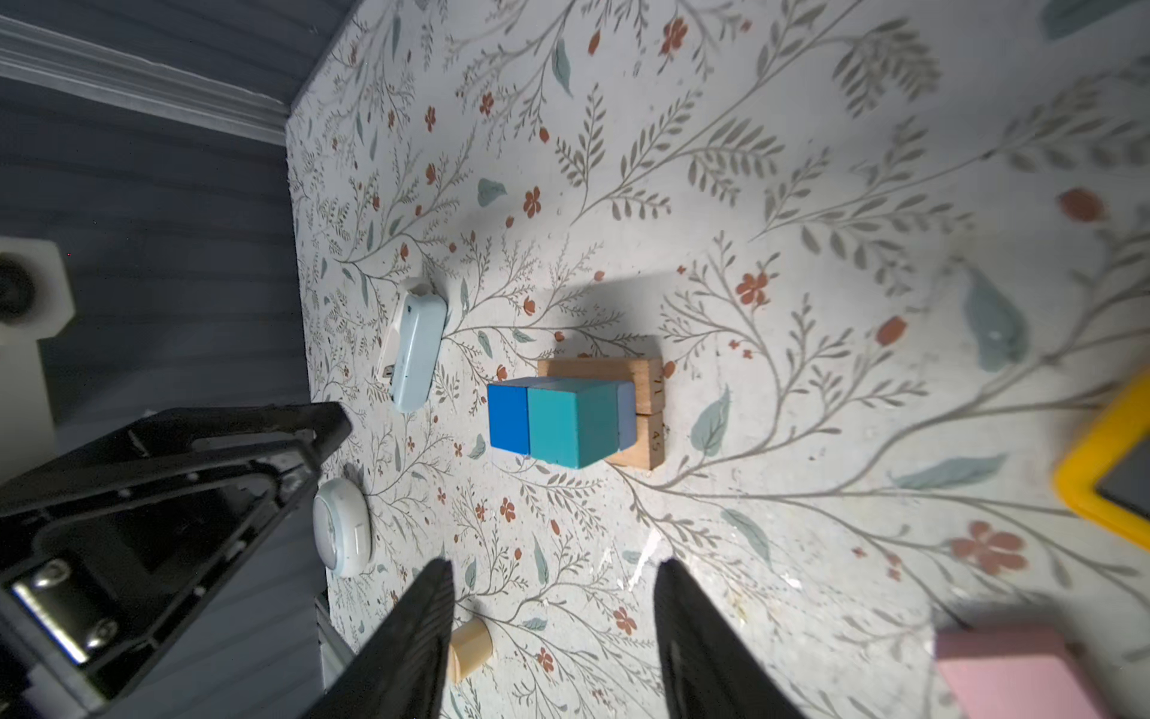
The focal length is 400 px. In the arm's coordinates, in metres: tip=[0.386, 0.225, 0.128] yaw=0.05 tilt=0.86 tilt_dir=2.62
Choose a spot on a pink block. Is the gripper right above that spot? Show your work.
Pink block: pixel (1012, 672)
Spot straight below the gripper: (734, 463)
Error right in the picture ~ 0.081 m
Error up in the picture ~ -0.036 m
Picture right, in the arm's axes = (cos(yaw), sin(yaw)) = (cos(0.05), sin(0.05)) = (0.999, 0.050)
Picture up, in the arm's axes = (-sin(yaw), cos(yaw)) = (-0.050, 0.999)
Move = error right * picture right + error up * picture up = 0.081 * (0.999, 0.050) + (-0.036) * (-0.050, 0.999) = (0.083, -0.032) m
New position = tip + move = (0.386, 0.225) + (0.083, -0.032) = (0.469, 0.193) m
Length of the move = sqrt(0.083**2 + (-0.032)**2) = 0.089 m
Lined up (within 0.02 m)? 0.089 >= 0.02, so no
